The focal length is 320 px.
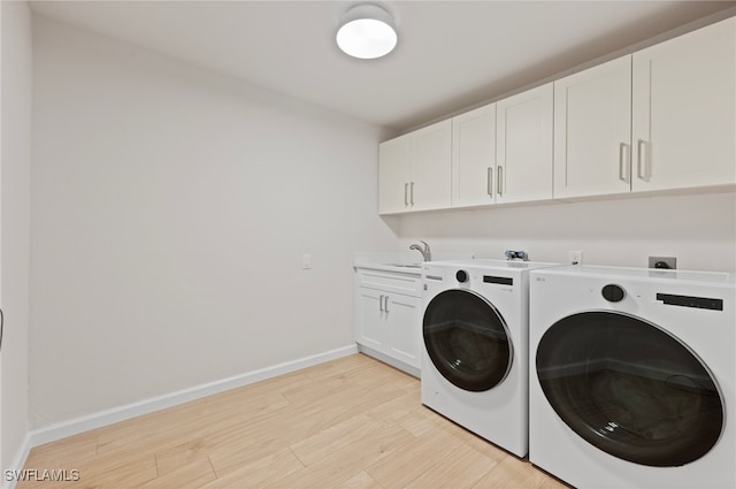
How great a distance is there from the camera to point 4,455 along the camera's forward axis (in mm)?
1350

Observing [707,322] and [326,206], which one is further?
[326,206]

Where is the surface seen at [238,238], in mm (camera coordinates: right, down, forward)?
(-957, -43, 2393)

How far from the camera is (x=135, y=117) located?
198 cm

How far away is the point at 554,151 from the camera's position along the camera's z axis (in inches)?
78.0

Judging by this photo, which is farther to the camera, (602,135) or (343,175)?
(343,175)

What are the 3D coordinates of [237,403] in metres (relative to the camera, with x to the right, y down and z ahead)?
(-0.87, 1.06, 2.16)

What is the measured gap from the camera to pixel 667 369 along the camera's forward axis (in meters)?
1.18

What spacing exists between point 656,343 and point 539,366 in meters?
0.46

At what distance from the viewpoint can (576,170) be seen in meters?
1.89

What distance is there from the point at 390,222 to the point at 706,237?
227 cm

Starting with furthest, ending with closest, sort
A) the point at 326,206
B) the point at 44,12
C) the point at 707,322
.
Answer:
the point at 326,206
the point at 44,12
the point at 707,322

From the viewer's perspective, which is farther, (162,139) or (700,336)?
(162,139)

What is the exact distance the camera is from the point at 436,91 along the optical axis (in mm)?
2510

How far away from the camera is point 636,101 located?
167 cm

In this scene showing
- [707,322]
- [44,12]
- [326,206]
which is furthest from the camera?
[326,206]

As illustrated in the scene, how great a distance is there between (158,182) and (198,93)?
0.68 metres

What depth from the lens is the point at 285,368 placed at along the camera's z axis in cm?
262

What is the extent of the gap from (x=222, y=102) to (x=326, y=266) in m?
1.49

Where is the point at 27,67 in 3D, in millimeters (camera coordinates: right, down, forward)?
(-1688, -877, 1601)

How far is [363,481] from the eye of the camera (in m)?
1.47

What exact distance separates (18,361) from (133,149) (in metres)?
1.25

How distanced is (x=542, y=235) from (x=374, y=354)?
172cm
